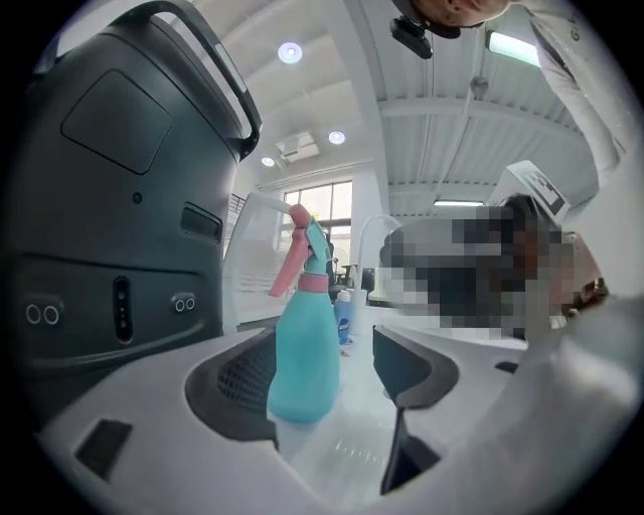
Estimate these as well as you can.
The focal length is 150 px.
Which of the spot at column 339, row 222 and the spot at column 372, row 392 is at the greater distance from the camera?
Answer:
The spot at column 339, row 222.
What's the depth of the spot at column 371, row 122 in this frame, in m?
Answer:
1.36 m.
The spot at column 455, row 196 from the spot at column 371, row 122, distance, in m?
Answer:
2.76 m.
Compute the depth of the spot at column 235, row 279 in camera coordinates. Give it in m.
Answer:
0.51 m.
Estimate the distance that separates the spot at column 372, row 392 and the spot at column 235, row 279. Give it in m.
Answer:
0.54 m.
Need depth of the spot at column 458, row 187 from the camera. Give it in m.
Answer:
2.50 m.
